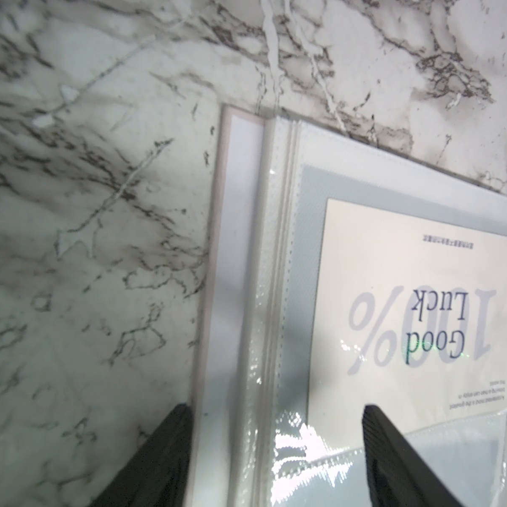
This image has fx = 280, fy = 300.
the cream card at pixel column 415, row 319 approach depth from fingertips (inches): 1.6
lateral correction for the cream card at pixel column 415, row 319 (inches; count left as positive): -2.6
